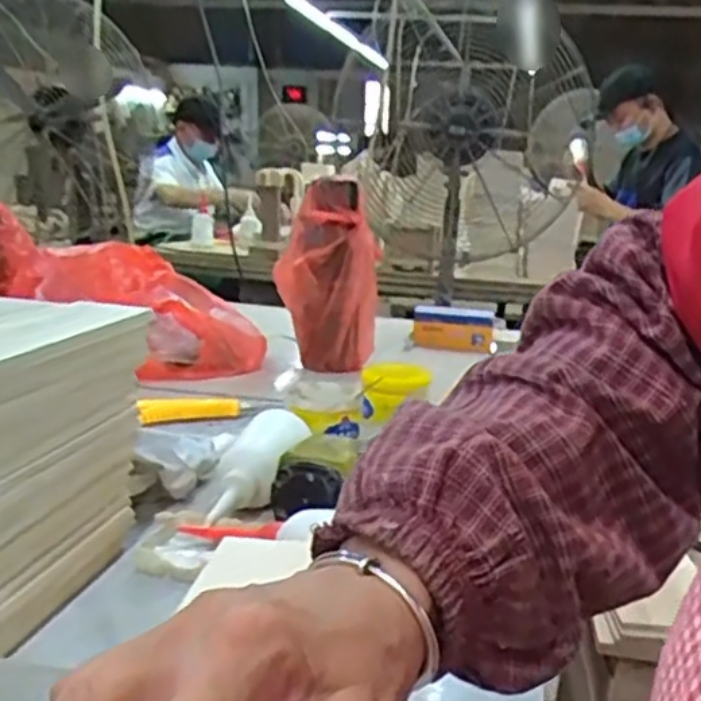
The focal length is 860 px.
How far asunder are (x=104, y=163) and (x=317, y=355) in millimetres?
1332

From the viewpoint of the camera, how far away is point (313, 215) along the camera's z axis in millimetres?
1120

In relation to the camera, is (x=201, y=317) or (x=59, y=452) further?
(x=201, y=317)

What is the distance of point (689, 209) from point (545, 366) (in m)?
0.08

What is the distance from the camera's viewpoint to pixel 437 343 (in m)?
1.35

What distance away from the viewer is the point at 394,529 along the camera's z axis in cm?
29.5

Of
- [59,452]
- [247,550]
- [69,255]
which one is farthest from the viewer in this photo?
[69,255]

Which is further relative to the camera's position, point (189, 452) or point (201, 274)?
point (201, 274)

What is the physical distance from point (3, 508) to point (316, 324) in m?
0.71

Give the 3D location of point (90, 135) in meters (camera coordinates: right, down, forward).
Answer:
(-0.624, -0.517, 2.119)

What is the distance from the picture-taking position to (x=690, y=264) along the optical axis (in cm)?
32.9

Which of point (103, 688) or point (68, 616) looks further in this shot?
point (68, 616)

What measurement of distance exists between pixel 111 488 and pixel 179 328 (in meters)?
0.53

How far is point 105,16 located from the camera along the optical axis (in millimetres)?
1746

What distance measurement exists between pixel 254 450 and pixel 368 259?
1.701 feet

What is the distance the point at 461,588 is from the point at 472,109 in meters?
1.62

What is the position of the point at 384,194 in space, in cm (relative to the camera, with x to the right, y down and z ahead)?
(10.2, -45.8, 256.0)

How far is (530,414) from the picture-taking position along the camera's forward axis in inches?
13.09

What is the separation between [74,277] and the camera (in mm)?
1062

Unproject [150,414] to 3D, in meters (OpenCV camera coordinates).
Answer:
(-0.211, 0.068, 0.916)

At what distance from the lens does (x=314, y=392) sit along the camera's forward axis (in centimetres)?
86.4

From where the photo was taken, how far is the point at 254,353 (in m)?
1.17

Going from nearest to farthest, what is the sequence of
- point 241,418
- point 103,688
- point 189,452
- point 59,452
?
point 103,688, point 59,452, point 189,452, point 241,418
